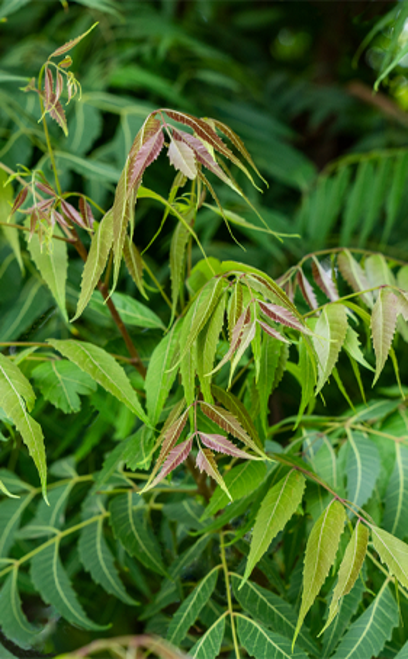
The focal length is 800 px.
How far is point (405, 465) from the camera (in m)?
0.44
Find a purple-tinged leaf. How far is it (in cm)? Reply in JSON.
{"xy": [384, 325], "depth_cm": 35.4}
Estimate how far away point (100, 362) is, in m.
0.38
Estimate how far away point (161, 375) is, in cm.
37.3
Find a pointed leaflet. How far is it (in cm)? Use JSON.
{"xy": [320, 555], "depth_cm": 34.1}
